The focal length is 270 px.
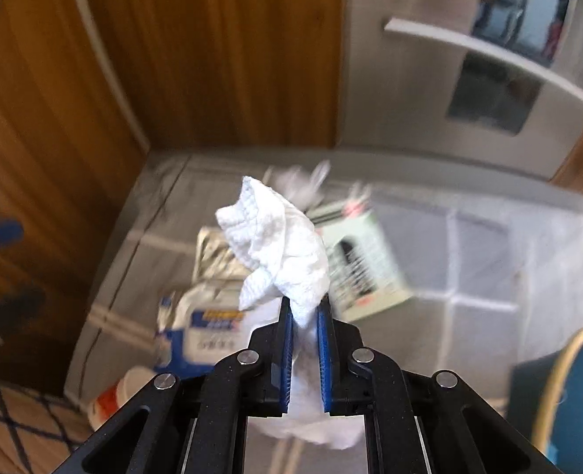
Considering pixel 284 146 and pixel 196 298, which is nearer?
pixel 196 298

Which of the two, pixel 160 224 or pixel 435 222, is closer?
pixel 435 222

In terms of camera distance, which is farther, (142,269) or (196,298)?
(142,269)

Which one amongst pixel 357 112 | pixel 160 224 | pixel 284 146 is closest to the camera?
pixel 160 224

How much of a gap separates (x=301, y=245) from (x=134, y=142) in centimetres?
61.0

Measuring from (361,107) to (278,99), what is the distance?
15.4cm

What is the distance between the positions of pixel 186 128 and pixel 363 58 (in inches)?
15.44

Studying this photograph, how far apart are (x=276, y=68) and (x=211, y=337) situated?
0.417m

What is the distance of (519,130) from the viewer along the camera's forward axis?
0.382m

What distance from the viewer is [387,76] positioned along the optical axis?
380 mm

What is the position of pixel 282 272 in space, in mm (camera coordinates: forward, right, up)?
(102, -3, -14)

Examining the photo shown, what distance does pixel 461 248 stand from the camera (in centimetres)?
27.6

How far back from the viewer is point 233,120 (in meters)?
0.511

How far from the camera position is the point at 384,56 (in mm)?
348

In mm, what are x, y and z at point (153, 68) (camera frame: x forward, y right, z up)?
(398, -269, 320)

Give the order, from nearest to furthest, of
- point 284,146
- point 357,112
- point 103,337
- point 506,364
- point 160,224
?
point 506,364, point 103,337, point 160,224, point 357,112, point 284,146

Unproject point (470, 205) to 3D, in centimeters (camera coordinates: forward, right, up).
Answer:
(57.1, 44.5, 7.9)

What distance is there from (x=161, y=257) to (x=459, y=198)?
657mm

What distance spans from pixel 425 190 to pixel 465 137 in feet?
0.602

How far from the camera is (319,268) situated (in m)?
0.105

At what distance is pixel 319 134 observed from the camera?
520mm

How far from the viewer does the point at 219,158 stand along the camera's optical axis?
24.16 inches

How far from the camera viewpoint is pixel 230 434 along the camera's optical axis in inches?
1.85
